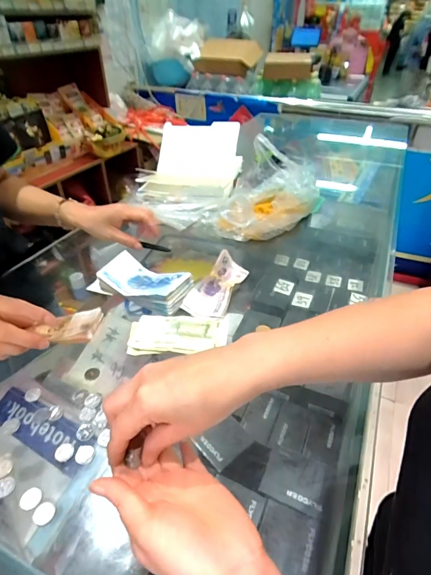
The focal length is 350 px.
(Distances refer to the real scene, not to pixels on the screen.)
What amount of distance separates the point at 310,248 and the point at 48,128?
1474 mm

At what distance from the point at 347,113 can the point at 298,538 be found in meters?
2.070

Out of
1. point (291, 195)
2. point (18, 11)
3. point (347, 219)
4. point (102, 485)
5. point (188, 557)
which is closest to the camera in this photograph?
point (188, 557)

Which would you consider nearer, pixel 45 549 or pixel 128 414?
pixel 128 414

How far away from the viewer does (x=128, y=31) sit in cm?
236.0

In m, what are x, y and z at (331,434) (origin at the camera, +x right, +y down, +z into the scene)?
(0.158, 0.200, 0.476)

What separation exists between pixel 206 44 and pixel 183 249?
211.4 cm

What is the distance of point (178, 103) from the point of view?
2294mm

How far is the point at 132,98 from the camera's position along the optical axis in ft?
7.602

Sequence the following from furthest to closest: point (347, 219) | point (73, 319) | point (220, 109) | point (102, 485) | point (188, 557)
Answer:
point (220, 109) > point (347, 219) > point (73, 319) > point (102, 485) > point (188, 557)

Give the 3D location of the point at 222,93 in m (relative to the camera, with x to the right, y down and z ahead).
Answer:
(0.044, -1.237, 2.225)

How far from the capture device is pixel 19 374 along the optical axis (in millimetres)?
607

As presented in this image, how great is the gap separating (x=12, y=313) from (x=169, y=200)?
1.556 ft

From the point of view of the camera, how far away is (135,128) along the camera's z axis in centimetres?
211.1

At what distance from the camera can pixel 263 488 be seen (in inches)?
15.37

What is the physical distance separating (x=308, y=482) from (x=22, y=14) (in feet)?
6.100

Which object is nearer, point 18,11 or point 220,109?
point 18,11

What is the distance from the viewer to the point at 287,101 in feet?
6.444

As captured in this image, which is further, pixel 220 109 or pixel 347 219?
pixel 220 109

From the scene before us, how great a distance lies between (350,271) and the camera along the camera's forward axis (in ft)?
2.603

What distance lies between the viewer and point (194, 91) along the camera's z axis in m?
2.233

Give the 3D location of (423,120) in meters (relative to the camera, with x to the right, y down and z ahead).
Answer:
(0.977, -0.787, 1.645)

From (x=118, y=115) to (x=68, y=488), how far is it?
6.830 feet
